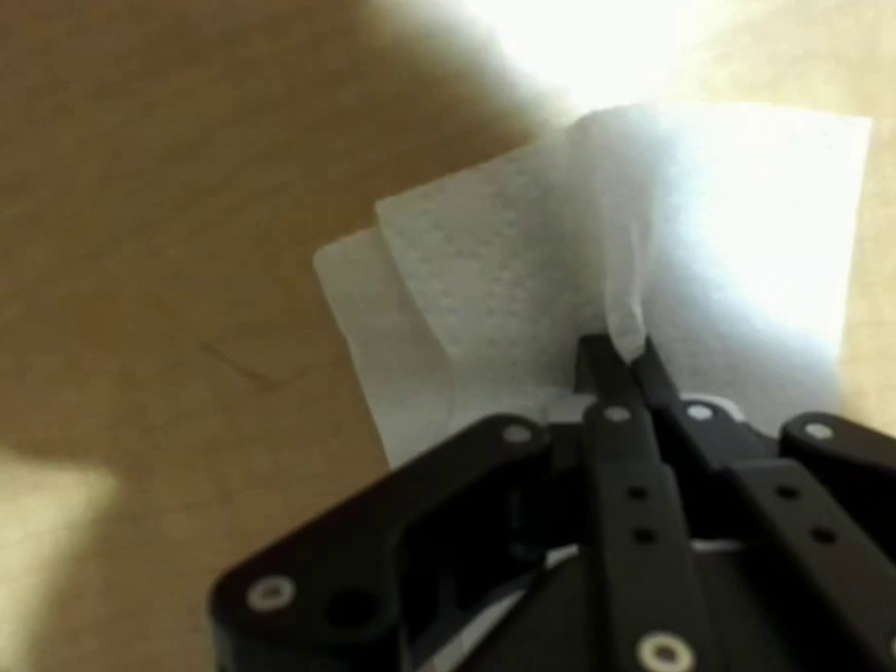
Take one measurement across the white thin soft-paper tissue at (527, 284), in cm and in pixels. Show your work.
Actual span ≈ 12.3 cm
Edges: (330, 302), (850, 255)
Span in pixels = sqrt((850 - 330)^2 + (302 - 255)^2) = 522 px
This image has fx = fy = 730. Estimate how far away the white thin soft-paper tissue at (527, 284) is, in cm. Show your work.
Depth = focal length * actual span / span in pixels = 730 * 12.3 / 522 = 17.2 cm
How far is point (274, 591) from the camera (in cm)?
8.6
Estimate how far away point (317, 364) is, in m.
0.171
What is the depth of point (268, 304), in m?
0.169
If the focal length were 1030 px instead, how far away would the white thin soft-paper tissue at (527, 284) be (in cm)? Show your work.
Depth = focal length * actual span / span in pixels = 1030 * 12.3 / 522 = 24.3 cm
